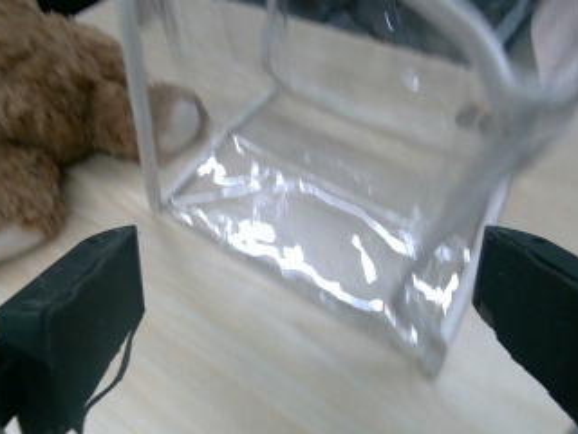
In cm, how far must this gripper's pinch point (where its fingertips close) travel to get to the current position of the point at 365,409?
17.1

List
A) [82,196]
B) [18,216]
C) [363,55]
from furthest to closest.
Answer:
[363,55] → [82,196] → [18,216]

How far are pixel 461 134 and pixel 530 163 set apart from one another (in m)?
0.063

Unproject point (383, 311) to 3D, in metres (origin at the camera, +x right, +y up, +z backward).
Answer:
(0.065, -0.065, -0.273)

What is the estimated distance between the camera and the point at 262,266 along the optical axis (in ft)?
0.969

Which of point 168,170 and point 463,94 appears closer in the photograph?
point 168,170

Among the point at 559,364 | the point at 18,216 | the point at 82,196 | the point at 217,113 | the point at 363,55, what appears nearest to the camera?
the point at 559,364

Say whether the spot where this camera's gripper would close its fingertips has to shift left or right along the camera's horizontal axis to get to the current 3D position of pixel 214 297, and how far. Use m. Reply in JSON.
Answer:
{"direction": "left", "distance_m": 0.059}

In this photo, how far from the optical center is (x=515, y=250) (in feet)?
0.268

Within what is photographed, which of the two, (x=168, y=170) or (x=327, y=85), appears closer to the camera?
(x=168, y=170)

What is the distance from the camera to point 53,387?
5.9 cm

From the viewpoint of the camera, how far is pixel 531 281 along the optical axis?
0.255 feet

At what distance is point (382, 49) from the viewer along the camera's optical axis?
0.468 m

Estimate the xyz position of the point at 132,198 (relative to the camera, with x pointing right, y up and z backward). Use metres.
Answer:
(-0.137, 0.017, -0.338)

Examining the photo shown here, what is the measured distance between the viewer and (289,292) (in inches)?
11.15

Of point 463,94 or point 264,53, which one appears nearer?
point 463,94

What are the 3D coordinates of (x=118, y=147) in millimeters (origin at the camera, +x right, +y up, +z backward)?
(-154, 63, -348)

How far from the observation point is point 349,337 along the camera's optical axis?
0.863 ft

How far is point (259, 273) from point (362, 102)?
0.729 ft

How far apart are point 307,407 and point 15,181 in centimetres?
27.3

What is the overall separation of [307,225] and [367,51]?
10.35 inches

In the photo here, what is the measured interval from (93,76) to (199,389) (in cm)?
27.9

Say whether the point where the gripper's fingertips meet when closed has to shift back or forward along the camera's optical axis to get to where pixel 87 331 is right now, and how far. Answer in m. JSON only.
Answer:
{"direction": "back", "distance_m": 0.046}

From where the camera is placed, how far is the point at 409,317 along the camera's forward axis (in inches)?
10.65

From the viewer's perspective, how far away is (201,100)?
0.417m

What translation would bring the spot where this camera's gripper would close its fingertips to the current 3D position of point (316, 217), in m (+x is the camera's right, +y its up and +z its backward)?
(0.018, 0.006, -0.210)

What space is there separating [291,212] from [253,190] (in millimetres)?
40
